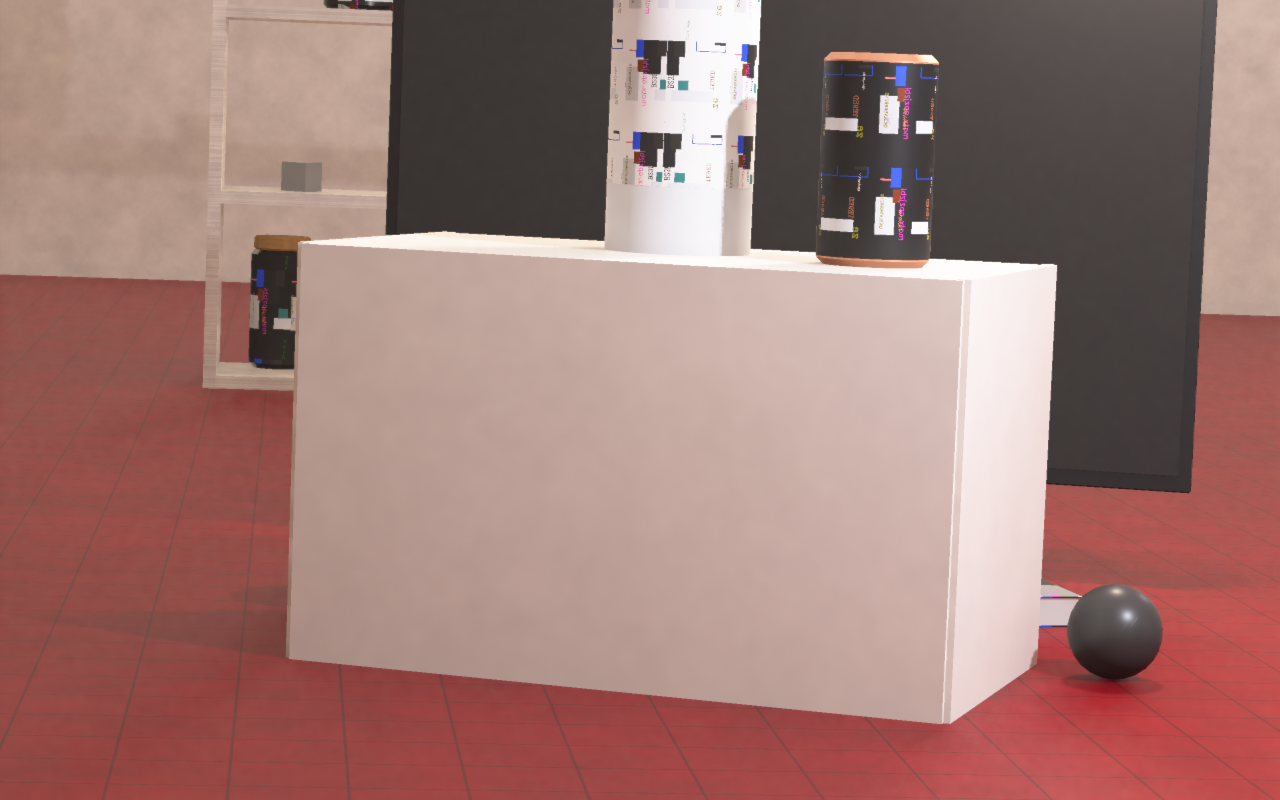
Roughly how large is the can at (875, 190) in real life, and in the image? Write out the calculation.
Physical size ≈ 12.1 cm
Edges: (872, 267), (881, 53)
Size in the image = √((881 − 872)² + (267 − 53)²) = 214 px
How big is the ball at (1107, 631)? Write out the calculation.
Physical size ≈ 5.6 cm
Edges: (1067, 631), (1162, 631)
Size in the image = 1162 − 1067 = 95 px
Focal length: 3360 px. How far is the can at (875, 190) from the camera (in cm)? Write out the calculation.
Depth = focal length × physical size ÷ size in the image = 3360 × 12.1 ÷ 214 = 190.0 cm
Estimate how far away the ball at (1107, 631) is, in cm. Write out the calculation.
Depth = focal length × physical size ÷ size in the image = 3360 × 5.6 ÷ 95 = 198.1 cm
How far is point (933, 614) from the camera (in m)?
1.837
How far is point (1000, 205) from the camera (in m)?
2.394
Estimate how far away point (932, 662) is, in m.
1.839
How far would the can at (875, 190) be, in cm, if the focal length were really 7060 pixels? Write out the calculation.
Depth = focal length × physical size ÷ size in the image = 7060 × 12.1 ÷ 214 = 399.2 cm
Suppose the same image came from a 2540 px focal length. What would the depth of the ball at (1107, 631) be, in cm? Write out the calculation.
Depth = focal length × physical size ÷ size in the image = 2540 × 5.6 ÷ 95 = 149.7 cm
